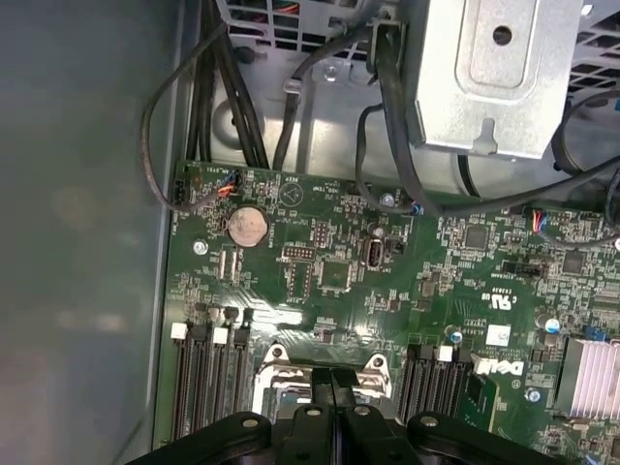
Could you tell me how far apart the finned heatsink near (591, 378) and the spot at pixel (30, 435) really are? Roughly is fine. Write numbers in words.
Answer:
twenty-six centimetres
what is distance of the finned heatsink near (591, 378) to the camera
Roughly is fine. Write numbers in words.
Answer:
twenty-one centimetres
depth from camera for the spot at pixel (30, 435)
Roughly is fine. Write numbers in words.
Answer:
ten centimetres
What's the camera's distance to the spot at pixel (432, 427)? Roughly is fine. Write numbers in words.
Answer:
ten centimetres
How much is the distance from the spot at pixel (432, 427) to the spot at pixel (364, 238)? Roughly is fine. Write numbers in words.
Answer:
eleven centimetres
